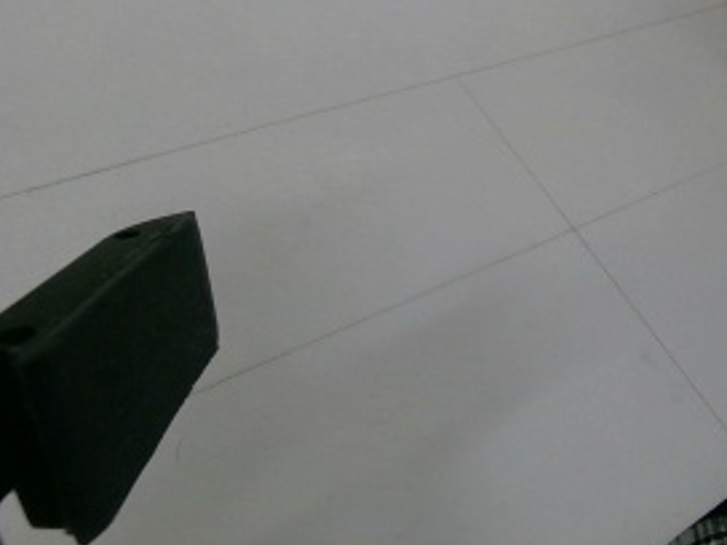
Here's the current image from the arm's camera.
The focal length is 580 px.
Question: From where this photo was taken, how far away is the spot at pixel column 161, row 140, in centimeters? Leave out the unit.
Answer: 23.1

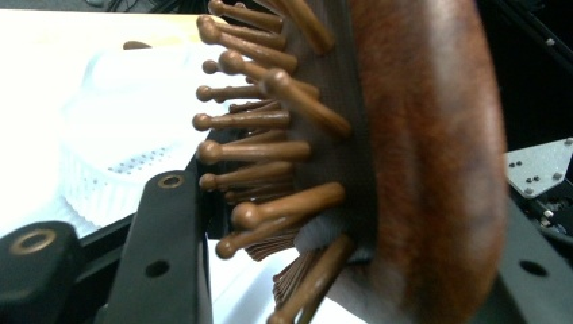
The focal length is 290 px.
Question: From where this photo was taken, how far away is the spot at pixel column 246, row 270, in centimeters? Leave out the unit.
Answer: 28.5

